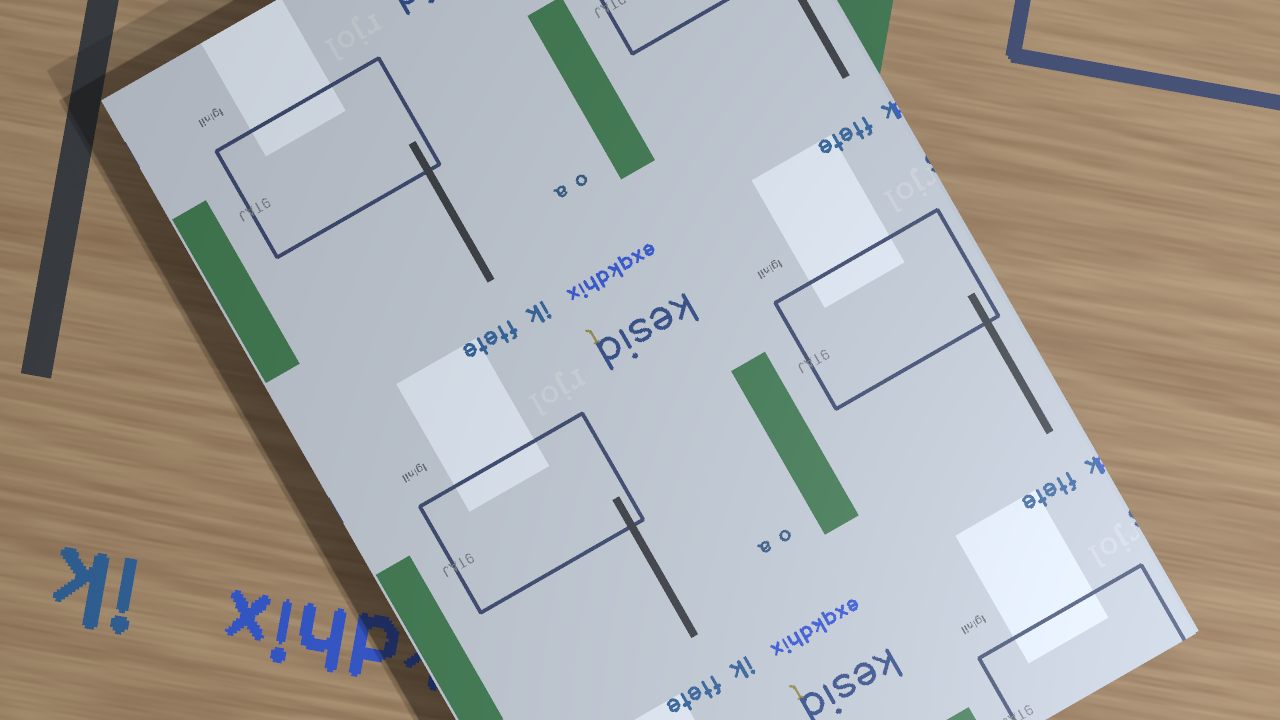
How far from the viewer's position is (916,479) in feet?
1.562

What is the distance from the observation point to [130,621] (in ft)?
1.642

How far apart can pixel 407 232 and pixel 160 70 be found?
0.212ft

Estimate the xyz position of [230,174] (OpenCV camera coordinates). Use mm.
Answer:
(-90, -41, 476)

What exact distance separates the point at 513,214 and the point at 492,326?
0.025 m

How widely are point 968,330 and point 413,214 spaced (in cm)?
12.4

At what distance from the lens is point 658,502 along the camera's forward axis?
1.562ft

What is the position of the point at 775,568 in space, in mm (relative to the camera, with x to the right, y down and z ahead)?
(30, 46, 476)

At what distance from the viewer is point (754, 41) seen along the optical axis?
1.563 feet

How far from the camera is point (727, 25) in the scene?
1.563ft

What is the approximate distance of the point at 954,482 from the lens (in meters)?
0.476

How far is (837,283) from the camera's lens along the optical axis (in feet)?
1.562

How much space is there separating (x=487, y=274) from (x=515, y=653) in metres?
0.083

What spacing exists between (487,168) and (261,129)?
5.0cm

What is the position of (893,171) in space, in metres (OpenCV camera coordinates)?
(0.056, -0.041, 0.476)

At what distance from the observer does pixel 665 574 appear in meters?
0.476

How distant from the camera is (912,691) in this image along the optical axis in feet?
1.562
